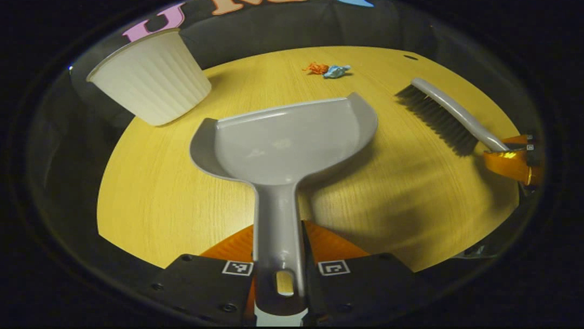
Give the pixel coordinates of a grey dustpan. Answer: (285,139)
How far off is the point at (259,157) from whoever took this picture? Tell me briefly. Answer: 19.5 centimetres from the camera.
Point to the wooden desktop, then give the depth in cm. Answer: (166,193), 19.1 centimetres
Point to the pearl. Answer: I can't find the pearl in this picture.
